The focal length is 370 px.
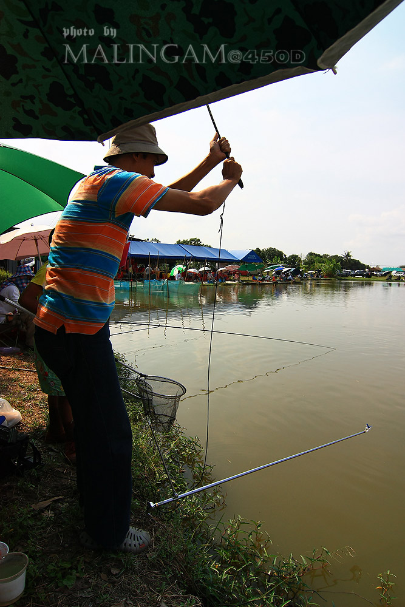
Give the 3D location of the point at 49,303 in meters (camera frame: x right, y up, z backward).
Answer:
(-0.56, 0.00, -1.34)

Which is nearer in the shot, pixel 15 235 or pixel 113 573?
pixel 113 573

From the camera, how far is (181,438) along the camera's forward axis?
10.2 ft

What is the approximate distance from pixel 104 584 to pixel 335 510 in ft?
5.62

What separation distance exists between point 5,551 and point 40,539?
18 cm

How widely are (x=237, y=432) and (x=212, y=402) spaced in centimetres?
74

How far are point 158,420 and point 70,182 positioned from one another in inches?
91.7

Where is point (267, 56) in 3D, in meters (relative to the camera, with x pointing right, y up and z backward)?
(0.21, 0.82, -1.21)

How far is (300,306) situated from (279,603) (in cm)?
1322

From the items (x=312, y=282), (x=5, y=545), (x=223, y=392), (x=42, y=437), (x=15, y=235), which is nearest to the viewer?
(x=5, y=545)

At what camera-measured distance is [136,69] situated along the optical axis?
1435 millimetres

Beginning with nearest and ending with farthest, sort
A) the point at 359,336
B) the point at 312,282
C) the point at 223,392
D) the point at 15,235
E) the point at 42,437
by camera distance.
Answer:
the point at 42,437 → the point at 223,392 → the point at 15,235 → the point at 359,336 → the point at 312,282

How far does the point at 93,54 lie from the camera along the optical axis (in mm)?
1426

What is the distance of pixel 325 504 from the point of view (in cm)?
249

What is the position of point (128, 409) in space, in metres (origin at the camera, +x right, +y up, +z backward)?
(-0.68, -0.97, -3.35)

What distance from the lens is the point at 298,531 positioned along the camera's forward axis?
2.26m

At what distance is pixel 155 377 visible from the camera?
113 inches

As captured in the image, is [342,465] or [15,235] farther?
[15,235]

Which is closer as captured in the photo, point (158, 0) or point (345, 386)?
point (158, 0)

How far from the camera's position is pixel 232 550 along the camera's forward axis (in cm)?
195

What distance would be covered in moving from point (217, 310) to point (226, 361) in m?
7.28

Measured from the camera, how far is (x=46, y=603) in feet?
4.07

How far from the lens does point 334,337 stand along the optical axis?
8.10 meters
